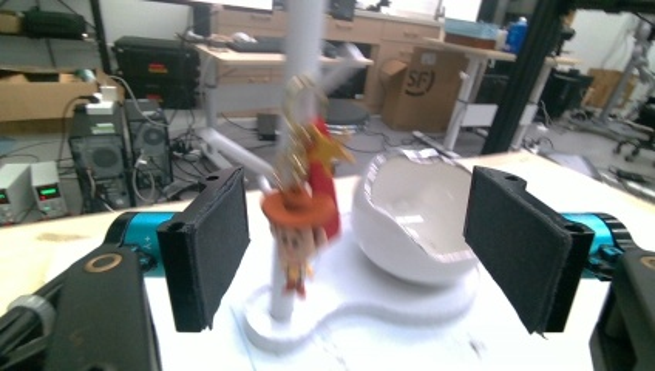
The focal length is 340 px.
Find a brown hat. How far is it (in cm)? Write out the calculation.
Location: (292, 209)
Edge pixels: (263, 207), (335, 207)
Size in the image = 335 - 263 = 72 px
Physical size: about 4.0 cm
Distance = focal length * physical size / size in the image = 340 * 4.0 / 72 = 18.9 cm
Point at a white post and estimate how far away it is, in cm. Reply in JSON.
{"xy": [302, 33], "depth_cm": 17.1}
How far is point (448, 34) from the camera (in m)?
2.138
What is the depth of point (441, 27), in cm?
270.9
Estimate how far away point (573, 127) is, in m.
3.644
